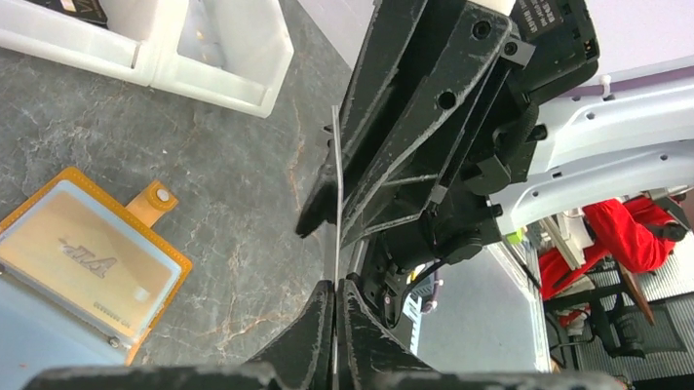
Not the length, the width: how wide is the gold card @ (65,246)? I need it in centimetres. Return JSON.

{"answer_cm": 5.5}

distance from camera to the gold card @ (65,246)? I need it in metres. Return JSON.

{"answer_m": 0.246}

